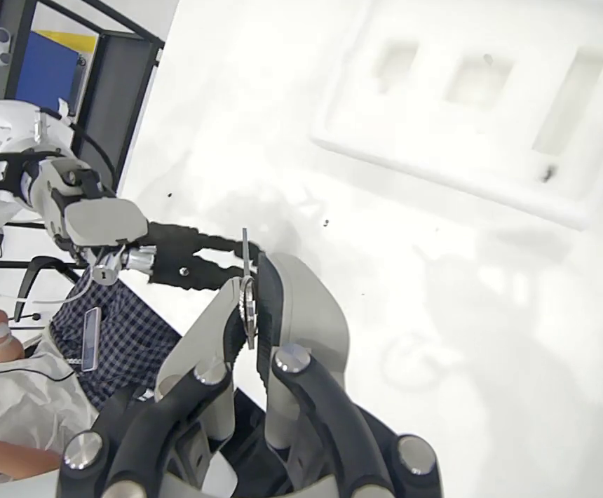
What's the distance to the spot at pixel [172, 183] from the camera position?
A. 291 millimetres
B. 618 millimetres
B

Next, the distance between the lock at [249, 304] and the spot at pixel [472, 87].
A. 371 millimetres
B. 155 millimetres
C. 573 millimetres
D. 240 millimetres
A

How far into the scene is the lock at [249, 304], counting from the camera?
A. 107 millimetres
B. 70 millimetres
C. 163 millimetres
A

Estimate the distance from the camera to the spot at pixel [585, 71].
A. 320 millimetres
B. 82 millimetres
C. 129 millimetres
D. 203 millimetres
A

